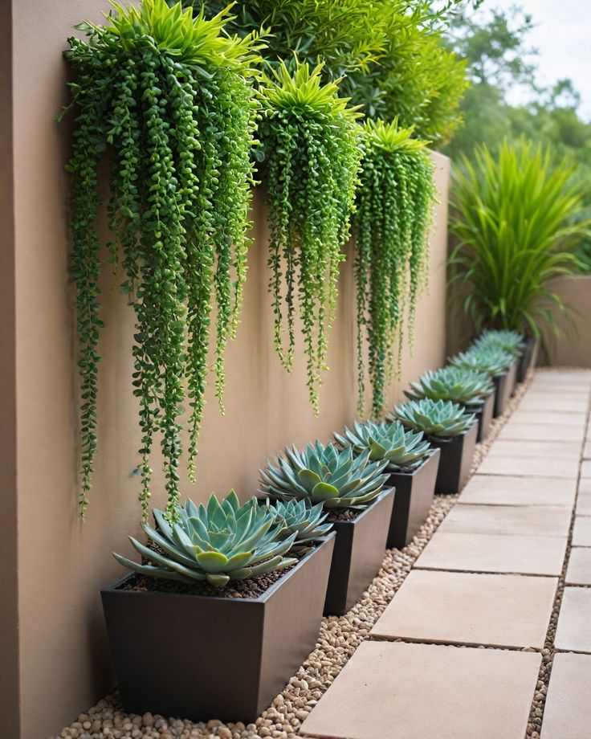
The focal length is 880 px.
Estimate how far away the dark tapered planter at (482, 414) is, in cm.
549.6
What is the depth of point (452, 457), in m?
4.37
